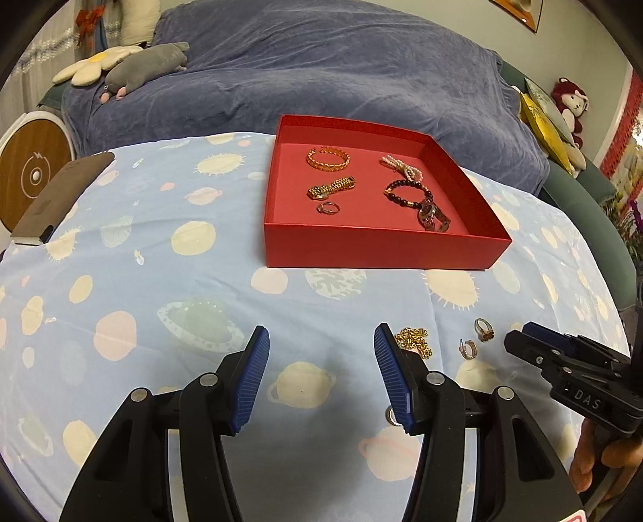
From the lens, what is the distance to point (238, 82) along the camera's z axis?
0.626 meters

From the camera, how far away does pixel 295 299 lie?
0.189 m

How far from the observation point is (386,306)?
19.7 centimetres

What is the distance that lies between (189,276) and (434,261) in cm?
21.7

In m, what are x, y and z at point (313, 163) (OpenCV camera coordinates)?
(-0.013, -0.139, 0.303)

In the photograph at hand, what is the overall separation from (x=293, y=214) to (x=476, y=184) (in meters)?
0.350

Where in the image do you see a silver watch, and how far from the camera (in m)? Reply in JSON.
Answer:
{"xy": [432, 215], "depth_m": 0.254}

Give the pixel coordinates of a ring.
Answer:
(328,208)

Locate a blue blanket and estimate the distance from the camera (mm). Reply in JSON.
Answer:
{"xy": [321, 80], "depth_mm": 664}

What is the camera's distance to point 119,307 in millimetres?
155

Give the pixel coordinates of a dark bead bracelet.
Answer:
(406, 192)

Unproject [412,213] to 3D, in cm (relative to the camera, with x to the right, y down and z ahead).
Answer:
(10.7, -6.8, 27.7)

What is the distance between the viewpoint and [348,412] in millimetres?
142

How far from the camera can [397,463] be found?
0.121 m

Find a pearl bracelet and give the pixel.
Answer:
(402, 166)

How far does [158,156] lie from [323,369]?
37.2 cm

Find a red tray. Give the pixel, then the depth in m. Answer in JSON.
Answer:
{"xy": [386, 245], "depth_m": 0.192}

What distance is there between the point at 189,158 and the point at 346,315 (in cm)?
30.3

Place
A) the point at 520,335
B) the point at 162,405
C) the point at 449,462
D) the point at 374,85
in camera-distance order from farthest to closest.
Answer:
the point at 374,85 → the point at 520,335 → the point at 162,405 → the point at 449,462

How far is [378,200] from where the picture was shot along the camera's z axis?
0.925 ft

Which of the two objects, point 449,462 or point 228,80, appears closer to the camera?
point 449,462

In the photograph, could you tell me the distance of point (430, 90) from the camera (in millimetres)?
823

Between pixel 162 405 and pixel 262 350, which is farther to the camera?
pixel 262 350
